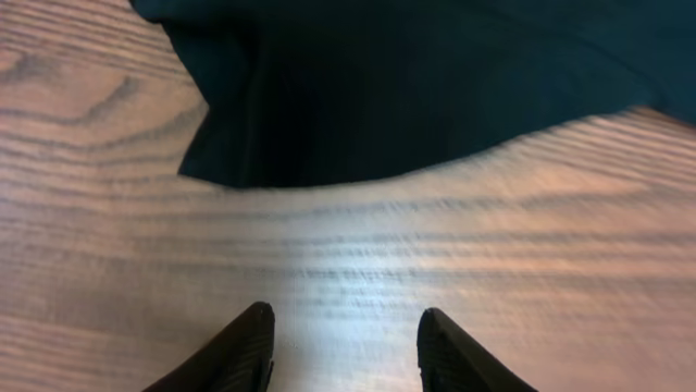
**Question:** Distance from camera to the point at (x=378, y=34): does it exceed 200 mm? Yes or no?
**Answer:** no

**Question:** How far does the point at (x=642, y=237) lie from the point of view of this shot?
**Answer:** approx. 152 mm

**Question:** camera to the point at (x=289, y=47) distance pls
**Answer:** approx. 130 mm

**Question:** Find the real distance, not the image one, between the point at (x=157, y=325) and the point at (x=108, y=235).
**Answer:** approx. 48 mm

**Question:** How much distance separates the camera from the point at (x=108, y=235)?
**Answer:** approx. 154 mm

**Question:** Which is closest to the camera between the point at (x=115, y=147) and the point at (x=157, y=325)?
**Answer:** the point at (x=115, y=147)

